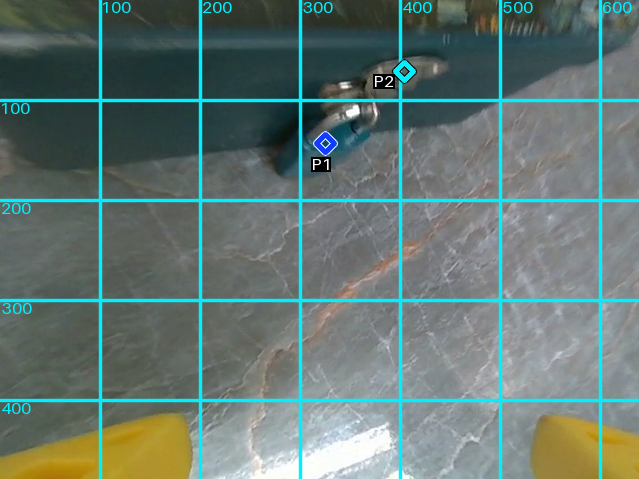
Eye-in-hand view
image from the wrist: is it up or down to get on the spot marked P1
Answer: Up
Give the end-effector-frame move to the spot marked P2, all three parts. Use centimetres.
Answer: Right 0.9 centimetres, up 6.9 centimetres and forward 4.0 centimetres
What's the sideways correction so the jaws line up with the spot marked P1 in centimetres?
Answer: Left 1.1 centimetres
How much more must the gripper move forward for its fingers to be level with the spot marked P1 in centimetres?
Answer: About 6.5 centimetres
